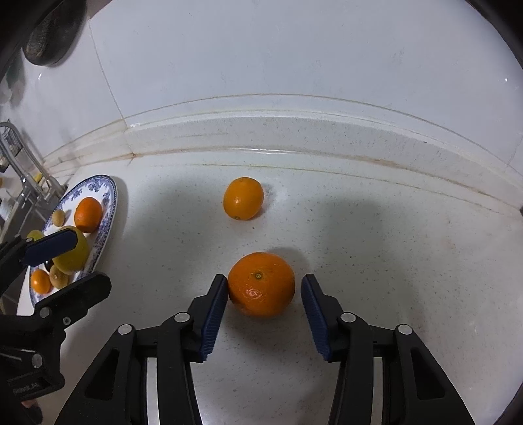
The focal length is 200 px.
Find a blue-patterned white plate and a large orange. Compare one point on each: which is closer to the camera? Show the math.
Blue-patterned white plate: at (100, 186), depth ≈ 20.7 cm
Large orange: at (260, 279), depth ≈ 10.3 cm
Comparison: 10.3 < 20.7
Closer: large orange
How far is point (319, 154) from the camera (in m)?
0.205
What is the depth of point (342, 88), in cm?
15.0
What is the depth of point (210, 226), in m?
0.166
